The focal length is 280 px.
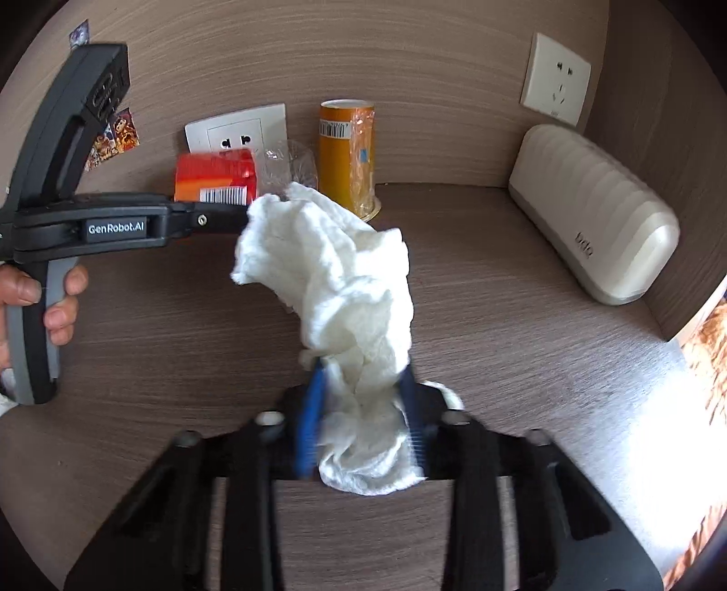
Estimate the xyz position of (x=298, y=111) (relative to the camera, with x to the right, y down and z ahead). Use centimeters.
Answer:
(-5.1, -15.0, 18.3)

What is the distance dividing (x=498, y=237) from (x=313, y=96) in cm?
18.9

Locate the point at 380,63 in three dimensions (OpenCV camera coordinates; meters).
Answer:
(0.014, -0.183, 0.160)

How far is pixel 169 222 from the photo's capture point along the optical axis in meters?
0.110

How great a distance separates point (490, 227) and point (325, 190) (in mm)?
141

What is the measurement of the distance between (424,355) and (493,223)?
0.494 feet

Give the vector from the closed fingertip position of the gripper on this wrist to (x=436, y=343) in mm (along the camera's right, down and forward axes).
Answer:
(39, -12, 16)

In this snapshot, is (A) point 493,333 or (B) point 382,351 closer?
(B) point 382,351

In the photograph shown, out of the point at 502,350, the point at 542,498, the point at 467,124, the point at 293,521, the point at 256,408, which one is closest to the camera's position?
the point at 542,498

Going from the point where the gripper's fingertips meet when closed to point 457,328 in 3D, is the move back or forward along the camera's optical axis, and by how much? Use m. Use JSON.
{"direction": "forward", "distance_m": 0.023}

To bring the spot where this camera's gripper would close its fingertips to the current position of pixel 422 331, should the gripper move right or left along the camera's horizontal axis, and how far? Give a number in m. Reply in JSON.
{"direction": "right", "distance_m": 0.032}

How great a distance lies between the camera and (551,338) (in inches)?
5.85

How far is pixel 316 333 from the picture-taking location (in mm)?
111

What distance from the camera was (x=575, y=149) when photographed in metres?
0.159

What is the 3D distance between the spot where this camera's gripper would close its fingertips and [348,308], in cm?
3.9

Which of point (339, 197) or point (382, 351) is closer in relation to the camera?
point (382, 351)

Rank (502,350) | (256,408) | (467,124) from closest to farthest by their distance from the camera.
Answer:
(256,408)
(502,350)
(467,124)

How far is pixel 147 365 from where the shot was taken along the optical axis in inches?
4.93

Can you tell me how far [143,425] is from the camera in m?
0.103

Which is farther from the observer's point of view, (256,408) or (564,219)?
(564,219)

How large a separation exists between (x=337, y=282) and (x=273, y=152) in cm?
16.0

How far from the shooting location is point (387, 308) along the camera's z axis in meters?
0.109

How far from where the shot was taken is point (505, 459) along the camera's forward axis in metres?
0.065

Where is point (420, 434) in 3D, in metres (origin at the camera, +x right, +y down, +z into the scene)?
(0.016, 0.039, 0.072)

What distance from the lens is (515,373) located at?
0.134 meters

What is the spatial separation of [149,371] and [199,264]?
3.40 inches
